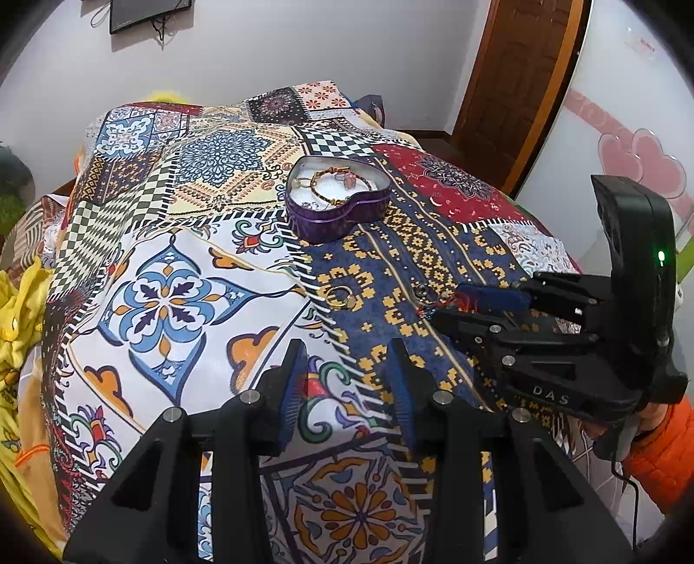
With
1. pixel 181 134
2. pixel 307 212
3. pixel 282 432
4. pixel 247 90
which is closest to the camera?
pixel 282 432

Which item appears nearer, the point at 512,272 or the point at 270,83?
the point at 512,272

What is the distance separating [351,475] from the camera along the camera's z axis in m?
0.095

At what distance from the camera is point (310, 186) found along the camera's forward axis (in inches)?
9.44

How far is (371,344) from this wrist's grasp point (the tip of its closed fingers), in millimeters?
37

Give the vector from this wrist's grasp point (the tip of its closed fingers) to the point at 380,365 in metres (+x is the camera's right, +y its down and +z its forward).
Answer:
(0.020, 0.017, 0.024)

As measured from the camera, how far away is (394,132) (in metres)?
0.549

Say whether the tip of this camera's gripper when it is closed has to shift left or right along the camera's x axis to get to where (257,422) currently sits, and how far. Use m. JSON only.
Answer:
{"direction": "left", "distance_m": 0.027}

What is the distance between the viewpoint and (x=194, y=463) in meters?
0.056

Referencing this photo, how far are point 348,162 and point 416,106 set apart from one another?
1885 mm

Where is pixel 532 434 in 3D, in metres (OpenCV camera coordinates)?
(0.053, 0.044, 0.053)

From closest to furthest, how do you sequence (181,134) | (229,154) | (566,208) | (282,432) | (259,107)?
(282,432)
(229,154)
(181,134)
(259,107)
(566,208)

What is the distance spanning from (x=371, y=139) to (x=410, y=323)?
332mm

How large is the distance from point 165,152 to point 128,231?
254 millimetres

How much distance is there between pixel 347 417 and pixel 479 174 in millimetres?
2095

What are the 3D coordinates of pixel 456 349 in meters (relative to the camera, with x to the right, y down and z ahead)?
(0.072, 0.046, 0.162)

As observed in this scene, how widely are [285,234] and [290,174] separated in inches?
2.36

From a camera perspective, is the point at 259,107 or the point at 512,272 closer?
the point at 512,272

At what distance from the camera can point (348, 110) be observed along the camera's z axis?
625 millimetres

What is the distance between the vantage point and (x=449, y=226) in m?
0.239

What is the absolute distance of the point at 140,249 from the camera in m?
0.156

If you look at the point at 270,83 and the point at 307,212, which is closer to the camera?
the point at 307,212

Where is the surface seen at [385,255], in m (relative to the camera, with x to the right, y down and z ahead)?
(0.030, -0.020, 0.216)

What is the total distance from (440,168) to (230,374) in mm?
344

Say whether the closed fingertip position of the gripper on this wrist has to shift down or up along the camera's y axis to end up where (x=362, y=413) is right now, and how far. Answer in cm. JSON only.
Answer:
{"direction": "down", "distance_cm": 3.1}

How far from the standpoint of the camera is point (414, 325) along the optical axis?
0.175 meters

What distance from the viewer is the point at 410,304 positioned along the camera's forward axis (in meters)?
0.186
